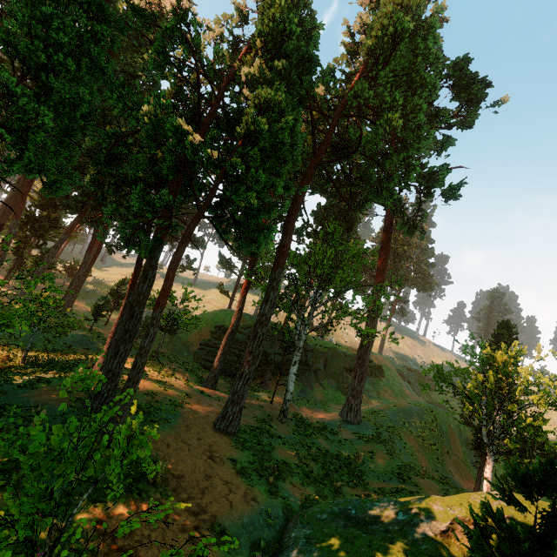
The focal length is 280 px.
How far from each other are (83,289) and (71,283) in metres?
20.9

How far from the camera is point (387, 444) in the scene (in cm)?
2402

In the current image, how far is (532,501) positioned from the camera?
6.74m

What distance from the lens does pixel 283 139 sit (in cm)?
1502

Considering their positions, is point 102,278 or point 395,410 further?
point 102,278

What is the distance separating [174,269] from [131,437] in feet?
33.9

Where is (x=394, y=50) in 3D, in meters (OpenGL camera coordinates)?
(7.96, 15.65, -19.08)

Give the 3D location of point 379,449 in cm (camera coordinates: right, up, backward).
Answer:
(790, -1343, -2188)

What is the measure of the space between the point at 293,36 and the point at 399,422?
35221 millimetres

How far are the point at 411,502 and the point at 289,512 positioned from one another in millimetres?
4878

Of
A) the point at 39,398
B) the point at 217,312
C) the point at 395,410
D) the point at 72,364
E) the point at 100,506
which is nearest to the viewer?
the point at 100,506

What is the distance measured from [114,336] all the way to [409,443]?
2892cm

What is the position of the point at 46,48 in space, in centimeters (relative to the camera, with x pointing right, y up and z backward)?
(-1276, 1266, -1532)

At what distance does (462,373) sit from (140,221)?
22.5 metres

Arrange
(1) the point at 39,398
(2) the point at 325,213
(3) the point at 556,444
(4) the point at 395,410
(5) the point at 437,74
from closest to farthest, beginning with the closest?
1. (1) the point at 39,398
2. (3) the point at 556,444
3. (5) the point at 437,74
4. (4) the point at 395,410
5. (2) the point at 325,213

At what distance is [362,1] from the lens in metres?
24.1

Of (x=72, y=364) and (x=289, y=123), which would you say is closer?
(x=289, y=123)

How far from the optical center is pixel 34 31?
1358 cm

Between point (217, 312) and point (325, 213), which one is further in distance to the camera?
point (217, 312)

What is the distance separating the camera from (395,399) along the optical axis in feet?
129

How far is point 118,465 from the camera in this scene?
4.16m

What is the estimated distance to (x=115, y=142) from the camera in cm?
1639

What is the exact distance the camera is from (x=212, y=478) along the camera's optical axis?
11992 mm
